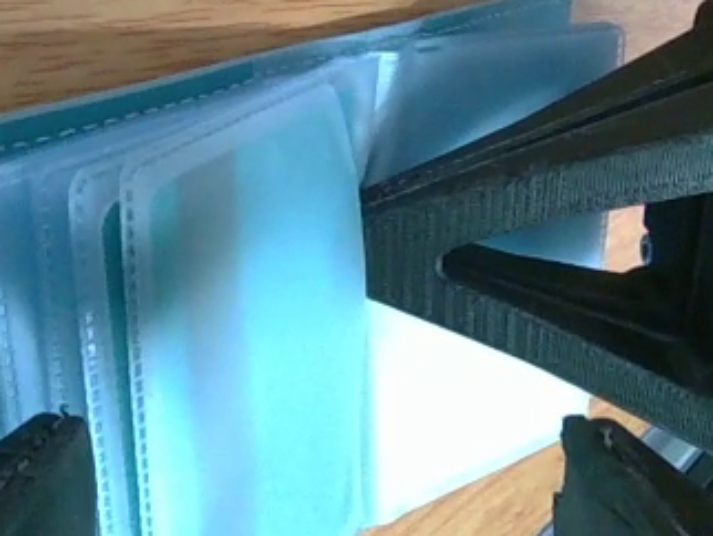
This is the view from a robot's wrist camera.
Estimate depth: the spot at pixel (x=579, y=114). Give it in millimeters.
~139 mm
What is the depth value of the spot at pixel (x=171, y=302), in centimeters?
~10.4 cm
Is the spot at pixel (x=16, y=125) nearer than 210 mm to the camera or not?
yes
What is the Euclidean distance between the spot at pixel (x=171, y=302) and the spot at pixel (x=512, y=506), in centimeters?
~18.4 cm
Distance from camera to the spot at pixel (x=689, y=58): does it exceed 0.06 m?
yes
